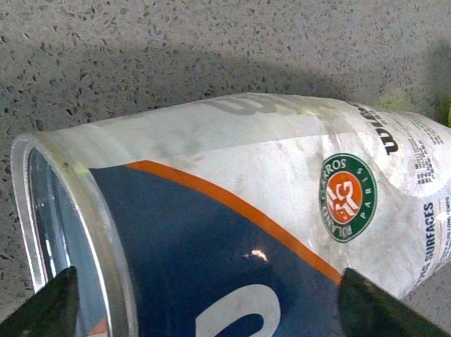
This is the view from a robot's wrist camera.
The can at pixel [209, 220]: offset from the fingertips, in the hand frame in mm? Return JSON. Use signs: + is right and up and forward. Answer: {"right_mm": 1, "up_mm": 19, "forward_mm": 1}
